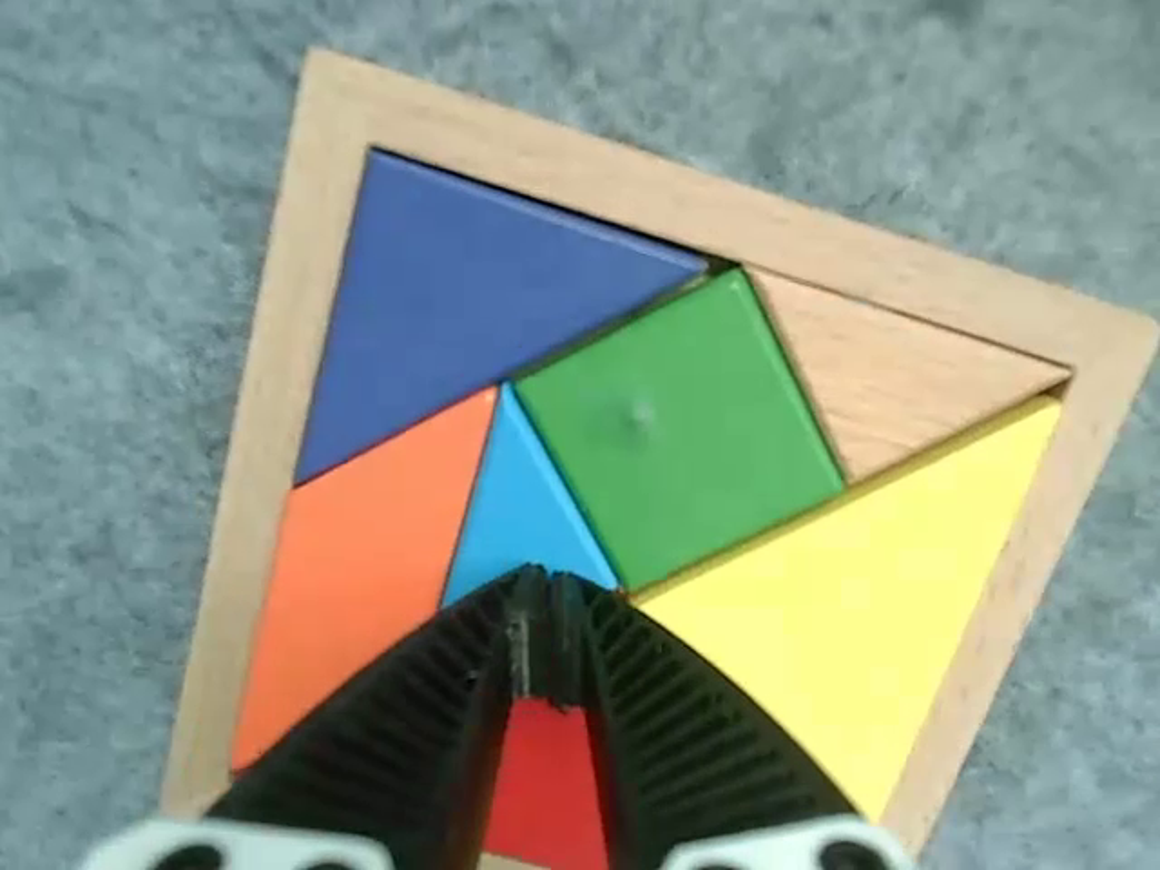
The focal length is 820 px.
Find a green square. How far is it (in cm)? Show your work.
Position in the image: (680, 425)
Edges: (625, 325), (741, 543)
Apparent size = √((741 − 625)² + (543 − 325)²) = 247 px
Real size ≈ 3.5 cm
Distance from the camera = focal length × real size / apparent size = 820 × 3.5 / 247 = 11.6 cm
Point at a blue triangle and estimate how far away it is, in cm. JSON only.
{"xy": [452, 298], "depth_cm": 11.1}
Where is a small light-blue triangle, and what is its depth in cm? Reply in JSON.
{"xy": [515, 515], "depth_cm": 11.8}
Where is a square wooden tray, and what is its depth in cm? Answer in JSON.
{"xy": [272, 347], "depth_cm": 11.3}
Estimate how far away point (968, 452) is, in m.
0.114
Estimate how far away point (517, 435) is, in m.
0.115
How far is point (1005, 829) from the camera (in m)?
0.139
